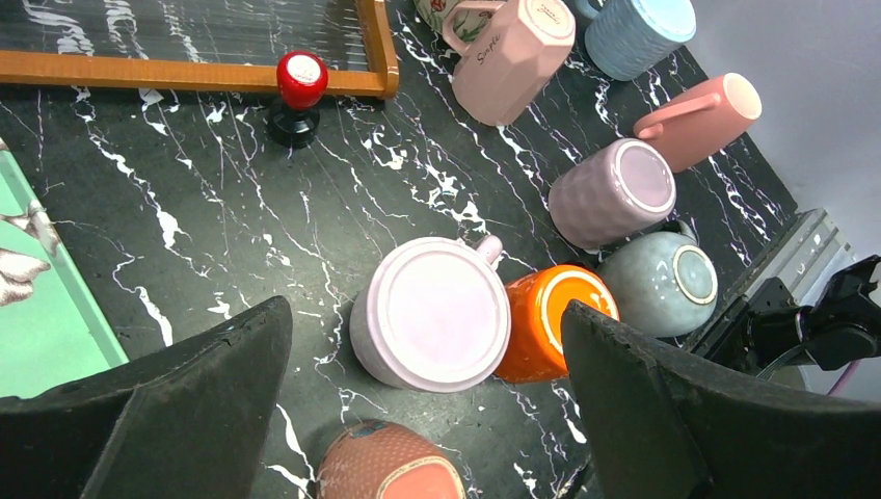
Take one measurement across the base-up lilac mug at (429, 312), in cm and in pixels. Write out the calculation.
Actual size ≈ 9.8 cm
Edges: (428, 237), (431, 391)
Apparent size = sqrt((431 - 428)^2 + (391 - 237)^2) = 154 px
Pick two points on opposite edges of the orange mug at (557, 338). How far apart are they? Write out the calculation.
Actual size ≈ 8.4 cm
Edges: (553, 379), (567, 265)
Apparent size = sqrt((567 - 553)^2 + (379 - 265)^2) = 115 px
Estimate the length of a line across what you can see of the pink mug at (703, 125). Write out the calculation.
Actual size ≈ 7.6 cm
Edges: (684, 93), (718, 150)
Apparent size = sqrt((718 - 684)^2 + (150 - 93)^2) = 66 px
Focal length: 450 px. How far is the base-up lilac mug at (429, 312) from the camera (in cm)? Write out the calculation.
Depth = focal length * actual size / apparent size = 450 * 9.8 / 154 = 28.6 cm
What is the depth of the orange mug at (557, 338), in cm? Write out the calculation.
Depth = focal length * actual size / apparent size = 450 * 8.4 / 115 = 32.9 cm
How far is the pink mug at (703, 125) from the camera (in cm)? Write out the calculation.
Depth = focal length * actual size / apparent size = 450 * 7.6 / 66 = 51.8 cm
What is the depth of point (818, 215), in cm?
65.3
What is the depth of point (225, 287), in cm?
32.3
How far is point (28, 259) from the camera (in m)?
0.28
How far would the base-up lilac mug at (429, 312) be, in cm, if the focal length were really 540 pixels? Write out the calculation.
Depth = focal length * actual size / apparent size = 540 * 9.8 / 154 = 34.4 cm
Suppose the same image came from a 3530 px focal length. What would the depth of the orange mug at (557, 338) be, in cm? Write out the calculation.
Depth = focal length * actual size / apparent size = 3530 * 8.4 / 115 = 257.8 cm
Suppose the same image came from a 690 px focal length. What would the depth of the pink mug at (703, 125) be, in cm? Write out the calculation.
Depth = focal length * actual size / apparent size = 690 * 7.6 / 66 = 79.5 cm
